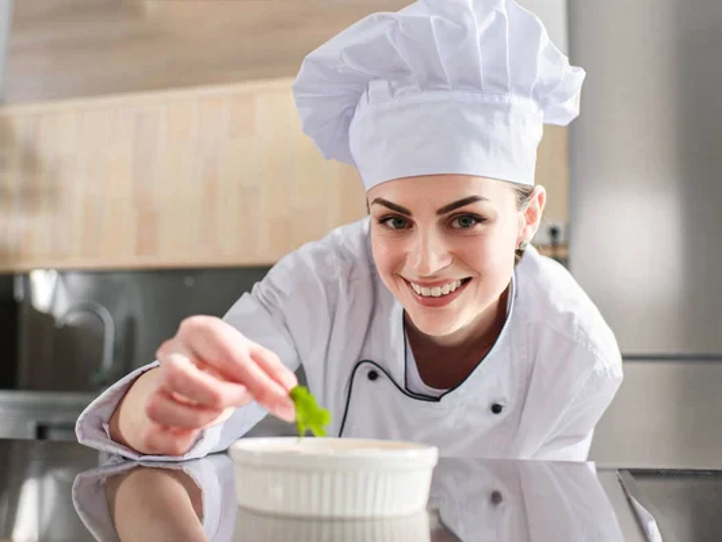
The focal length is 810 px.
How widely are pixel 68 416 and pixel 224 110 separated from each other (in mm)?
946

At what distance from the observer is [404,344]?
1.08m

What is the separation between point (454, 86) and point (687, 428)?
49.5 inches

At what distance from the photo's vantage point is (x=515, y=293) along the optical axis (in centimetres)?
112

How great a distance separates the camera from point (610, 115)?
203 centimetres

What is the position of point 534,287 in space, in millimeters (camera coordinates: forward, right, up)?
(1117, 237, -23)

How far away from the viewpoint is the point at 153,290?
8.17 feet

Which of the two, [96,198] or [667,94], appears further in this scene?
[96,198]

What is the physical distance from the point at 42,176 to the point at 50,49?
1.56 ft

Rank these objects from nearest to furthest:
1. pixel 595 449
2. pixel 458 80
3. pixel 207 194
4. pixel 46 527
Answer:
pixel 46 527 < pixel 458 80 < pixel 595 449 < pixel 207 194

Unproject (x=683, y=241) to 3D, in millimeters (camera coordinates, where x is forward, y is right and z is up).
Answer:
(1961, 769, 69)

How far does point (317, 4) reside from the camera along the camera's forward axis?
2.43 meters

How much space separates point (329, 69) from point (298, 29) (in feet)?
5.13

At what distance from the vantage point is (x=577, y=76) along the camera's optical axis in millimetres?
971

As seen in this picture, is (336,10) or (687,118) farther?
(336,10)

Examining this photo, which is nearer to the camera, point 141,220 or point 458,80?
point 458,80

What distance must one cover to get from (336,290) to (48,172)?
1.67m

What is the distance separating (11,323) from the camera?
8.83 feet

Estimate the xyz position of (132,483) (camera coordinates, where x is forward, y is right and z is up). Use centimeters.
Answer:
(58, -16, -15)

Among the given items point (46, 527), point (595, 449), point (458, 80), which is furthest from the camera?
point (595, 449)

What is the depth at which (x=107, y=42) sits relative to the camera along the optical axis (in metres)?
2.58

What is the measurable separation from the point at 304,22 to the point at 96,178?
2.54 feet

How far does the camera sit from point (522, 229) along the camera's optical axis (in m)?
1.06
